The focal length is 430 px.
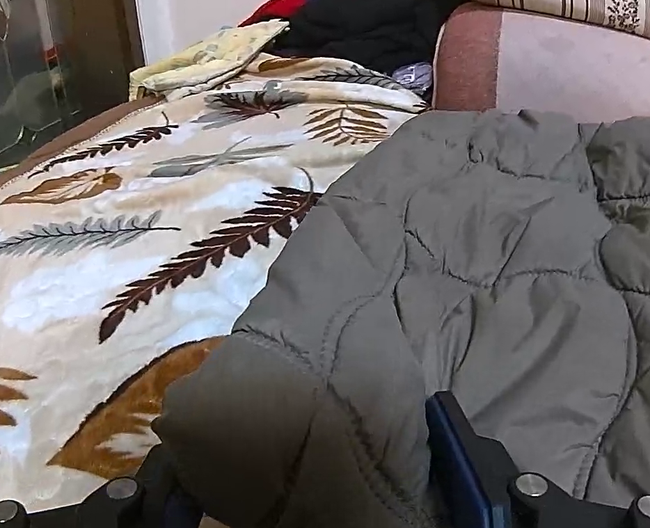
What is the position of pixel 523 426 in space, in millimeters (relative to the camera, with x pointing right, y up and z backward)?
(53, -43, -100)

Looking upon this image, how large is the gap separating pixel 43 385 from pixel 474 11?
2.419ft

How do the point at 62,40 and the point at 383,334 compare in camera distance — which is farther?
the point at 62,40

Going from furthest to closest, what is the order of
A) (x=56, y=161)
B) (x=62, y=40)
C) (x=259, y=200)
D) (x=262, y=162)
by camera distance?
(x=62, y=40) > (x=56, y=161) > (x=262, y=162) > (x=259, y=200)

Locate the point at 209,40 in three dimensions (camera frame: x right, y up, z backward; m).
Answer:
(-0.241, 0.473, -0.789)

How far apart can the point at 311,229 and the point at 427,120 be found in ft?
0.435

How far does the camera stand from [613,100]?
47.3 centimetres

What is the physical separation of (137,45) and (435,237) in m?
1.213

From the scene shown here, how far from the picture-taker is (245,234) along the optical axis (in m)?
0.322

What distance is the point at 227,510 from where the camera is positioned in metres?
0.076

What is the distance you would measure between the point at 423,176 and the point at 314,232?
0.067m

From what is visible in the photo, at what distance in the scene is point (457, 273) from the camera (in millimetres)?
144

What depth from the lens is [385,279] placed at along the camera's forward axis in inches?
5.42

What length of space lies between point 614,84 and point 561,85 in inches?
3.23

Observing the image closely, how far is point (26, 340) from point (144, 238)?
5.18 inches

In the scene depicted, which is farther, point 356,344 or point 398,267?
point 398,267

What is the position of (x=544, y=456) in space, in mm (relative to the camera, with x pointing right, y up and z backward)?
(58, -49, -93)

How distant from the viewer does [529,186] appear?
0.187m

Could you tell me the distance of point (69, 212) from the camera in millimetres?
384

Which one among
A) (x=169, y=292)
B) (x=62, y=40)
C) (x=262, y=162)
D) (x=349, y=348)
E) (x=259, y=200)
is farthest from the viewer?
(x=62, y=40)

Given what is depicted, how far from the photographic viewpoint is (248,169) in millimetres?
384

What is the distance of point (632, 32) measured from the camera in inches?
18.49

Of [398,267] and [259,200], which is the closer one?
[398,267]
